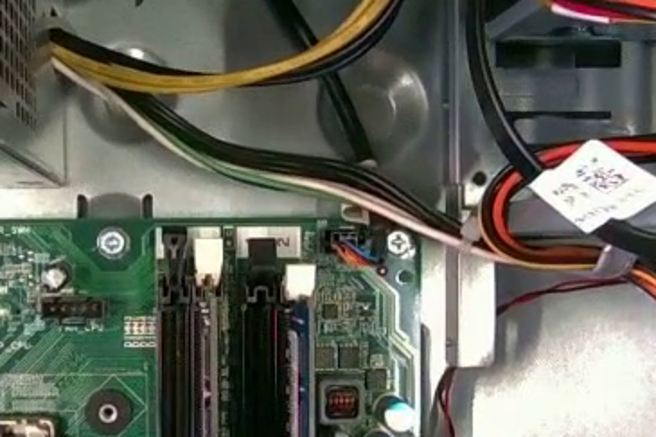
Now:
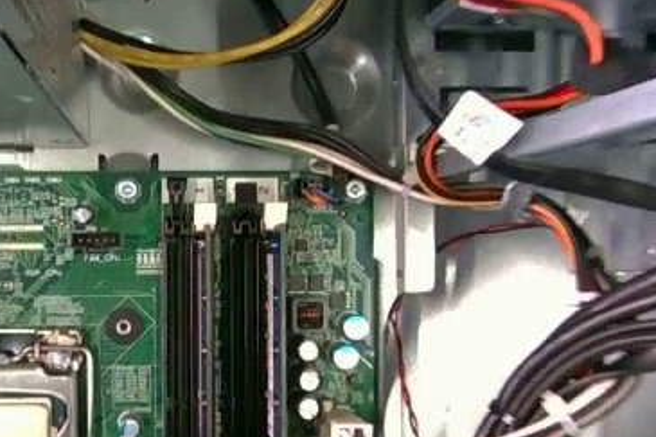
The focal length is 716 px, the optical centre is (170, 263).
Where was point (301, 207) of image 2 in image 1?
[329, 264]
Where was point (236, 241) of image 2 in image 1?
[249, 310]
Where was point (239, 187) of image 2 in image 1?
[254, 243]
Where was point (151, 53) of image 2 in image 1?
[141, 72]
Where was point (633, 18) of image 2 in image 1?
out of view
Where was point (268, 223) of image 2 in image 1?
[291, 291]
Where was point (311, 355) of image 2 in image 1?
out of view
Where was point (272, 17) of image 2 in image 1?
[293, 25]
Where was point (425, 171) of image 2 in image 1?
[492, 225]
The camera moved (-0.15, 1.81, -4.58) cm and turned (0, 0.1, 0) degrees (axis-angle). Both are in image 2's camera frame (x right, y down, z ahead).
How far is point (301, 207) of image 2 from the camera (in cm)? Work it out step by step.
Same point in image 1: (329, 264)
Lens distortion: small
Without the rotation = (329, 264) rotated by (0, -0.1, 0) degrees = (328, 264)
Parallax in y = 264 − 207 = 57 px
Pixels from centre = 264 − 263 = 1 px
Depth = (focal length × move down − pixels from centre × move ahead) / parallax = (716 × 1.81 − 1 × (-4.58)) / 57 = (1295.96 − (-4.58)) / 57 = 1300.54 / 57 = 22.8 cm
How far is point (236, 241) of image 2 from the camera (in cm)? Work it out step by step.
Same point in image 1: (249, 310)
Lens distortion: small
Without the rotation = (249, 310) rotated by (0, -0.1, 0) degrees = (248, 310)
Parallax in y = 310 − 241 = 69 px
Pixels from centre = 310 − 263 = 47 px
Depth = (focal length × move down − pixels from centre × move ahead) / parallax = (716 × 1.81 − 47 × (-4.58)) / 69 = (1295.96 − (-215.26)) / 69 = 1511.22 / 69 = 21.9 cm
